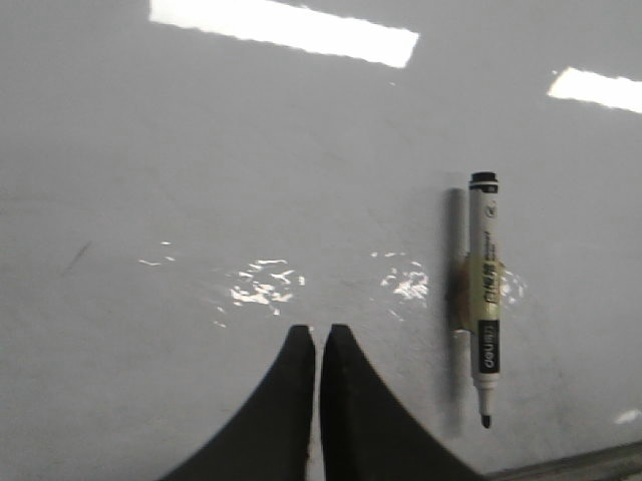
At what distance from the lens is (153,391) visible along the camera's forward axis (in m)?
0.225

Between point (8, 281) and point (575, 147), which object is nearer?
point (8, 281)

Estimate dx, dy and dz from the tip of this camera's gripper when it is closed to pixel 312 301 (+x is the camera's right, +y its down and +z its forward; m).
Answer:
(-0.004, 0.009, 0.138)

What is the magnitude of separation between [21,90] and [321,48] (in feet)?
0.463

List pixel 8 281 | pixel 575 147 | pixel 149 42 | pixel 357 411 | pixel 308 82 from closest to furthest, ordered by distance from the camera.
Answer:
1. pixel 357 411
2. pixel 8 281
3. pixel 149 42
4. pixel 308 82
5. pixel 575 147

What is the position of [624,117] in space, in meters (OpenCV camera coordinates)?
(0.211, -0.072, 0.349)

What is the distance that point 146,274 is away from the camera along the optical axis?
226 mm

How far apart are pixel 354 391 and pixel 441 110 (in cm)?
23.5

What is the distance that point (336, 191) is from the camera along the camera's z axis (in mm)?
262

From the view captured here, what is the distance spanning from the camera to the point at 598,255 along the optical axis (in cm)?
33.4

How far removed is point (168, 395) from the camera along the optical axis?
22.7 centimetres

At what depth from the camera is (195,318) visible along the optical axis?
0.764 feet

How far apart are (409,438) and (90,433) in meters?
0.192

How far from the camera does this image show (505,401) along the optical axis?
29.8 cm

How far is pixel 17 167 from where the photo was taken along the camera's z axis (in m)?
0.209

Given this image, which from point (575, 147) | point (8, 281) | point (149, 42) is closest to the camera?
point (8, 281)

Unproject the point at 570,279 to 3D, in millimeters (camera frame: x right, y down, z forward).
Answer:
(161, 38, 324)

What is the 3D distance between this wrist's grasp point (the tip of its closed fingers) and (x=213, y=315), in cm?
13.1

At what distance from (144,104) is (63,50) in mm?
39

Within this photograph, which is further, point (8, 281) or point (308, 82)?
point (308, 82)

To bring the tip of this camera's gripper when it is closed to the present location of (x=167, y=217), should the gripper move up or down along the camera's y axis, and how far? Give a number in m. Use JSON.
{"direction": "up", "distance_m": 0.034}

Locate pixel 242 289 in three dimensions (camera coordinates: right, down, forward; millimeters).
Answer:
(-39, 34, 241)

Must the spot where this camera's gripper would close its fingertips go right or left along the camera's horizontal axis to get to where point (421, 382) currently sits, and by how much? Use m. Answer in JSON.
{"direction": "right", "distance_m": 0.056}

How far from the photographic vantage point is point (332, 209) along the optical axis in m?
0.261

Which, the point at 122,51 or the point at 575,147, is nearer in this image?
the point at 122,51

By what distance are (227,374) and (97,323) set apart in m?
0.063

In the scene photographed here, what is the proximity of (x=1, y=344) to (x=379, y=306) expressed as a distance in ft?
0.575
